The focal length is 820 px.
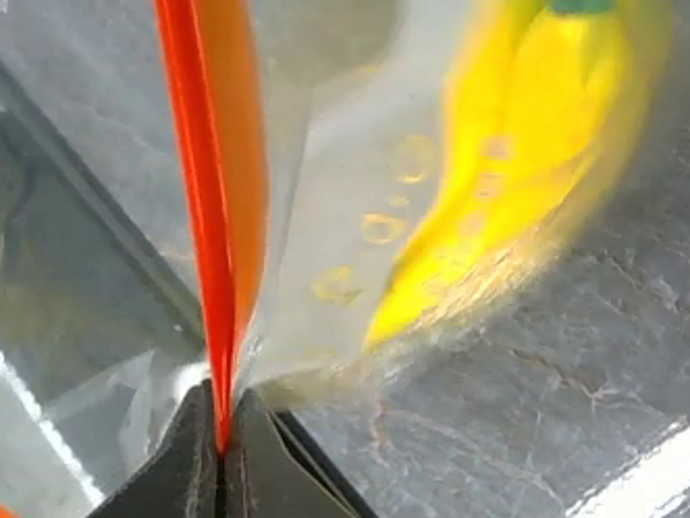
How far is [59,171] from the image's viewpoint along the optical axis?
1.527ft

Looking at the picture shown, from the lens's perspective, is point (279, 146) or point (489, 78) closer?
point (489, 78)

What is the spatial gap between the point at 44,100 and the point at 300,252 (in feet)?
0.64

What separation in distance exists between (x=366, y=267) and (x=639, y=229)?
0.371 feet

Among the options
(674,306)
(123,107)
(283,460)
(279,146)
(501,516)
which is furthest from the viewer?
(123,107)

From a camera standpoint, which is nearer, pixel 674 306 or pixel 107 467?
pixel 674 306

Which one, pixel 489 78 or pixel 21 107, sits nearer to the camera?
pixel 489 78

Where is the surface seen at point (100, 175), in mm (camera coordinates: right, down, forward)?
(-139, -48, 452)

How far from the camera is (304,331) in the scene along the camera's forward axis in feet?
1.29

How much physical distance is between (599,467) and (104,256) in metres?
0.28

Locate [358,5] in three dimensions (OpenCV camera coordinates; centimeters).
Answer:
(0.5, -11.5, 37.9)

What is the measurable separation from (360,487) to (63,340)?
20.2 cm

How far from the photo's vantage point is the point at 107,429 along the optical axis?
46.2 cm

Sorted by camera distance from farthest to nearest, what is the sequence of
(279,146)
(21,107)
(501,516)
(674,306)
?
(21,107)
(279,146)
(501,516)
(674,306)

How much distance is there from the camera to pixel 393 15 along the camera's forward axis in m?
0.37

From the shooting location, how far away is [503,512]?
1.199 ft

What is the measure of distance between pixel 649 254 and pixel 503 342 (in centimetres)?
6.8

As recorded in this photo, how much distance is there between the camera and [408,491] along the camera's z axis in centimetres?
38.4

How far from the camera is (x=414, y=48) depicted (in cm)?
36.6

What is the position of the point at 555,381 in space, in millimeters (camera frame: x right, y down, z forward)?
(87, 52, 352)

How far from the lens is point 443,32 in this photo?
359 mm

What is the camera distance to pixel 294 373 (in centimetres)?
40.0

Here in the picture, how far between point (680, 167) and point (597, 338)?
7.3 centimetres
